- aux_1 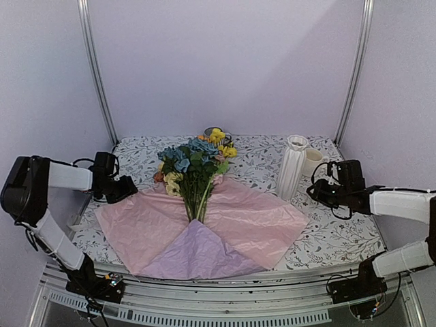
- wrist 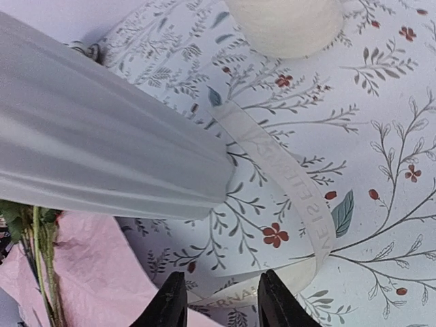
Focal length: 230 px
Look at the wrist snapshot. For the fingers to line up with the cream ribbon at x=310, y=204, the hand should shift 6.1cm to the right.
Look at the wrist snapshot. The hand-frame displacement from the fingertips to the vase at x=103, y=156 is 5.0cm to the left, 5.1cm up and 2.1cm forward.
